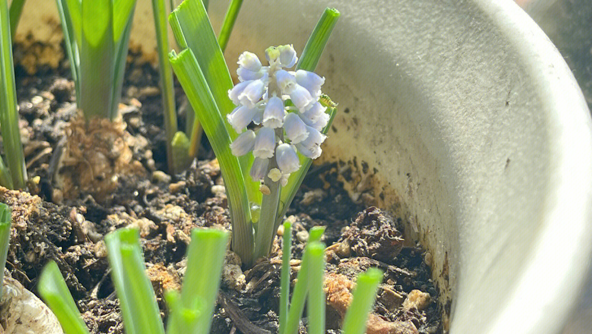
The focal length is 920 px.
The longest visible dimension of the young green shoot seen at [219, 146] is 73 mm.
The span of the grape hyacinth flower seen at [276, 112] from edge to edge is 26 mm.
